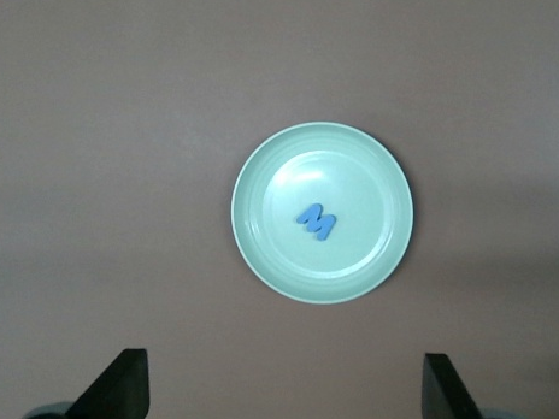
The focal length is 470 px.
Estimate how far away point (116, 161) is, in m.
0.563
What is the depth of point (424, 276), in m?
0.526
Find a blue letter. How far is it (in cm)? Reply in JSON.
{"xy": [316, 220], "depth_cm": 52.7}
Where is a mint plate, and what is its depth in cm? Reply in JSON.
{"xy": [275, 255], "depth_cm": 53.7}
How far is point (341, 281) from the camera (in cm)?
52.6
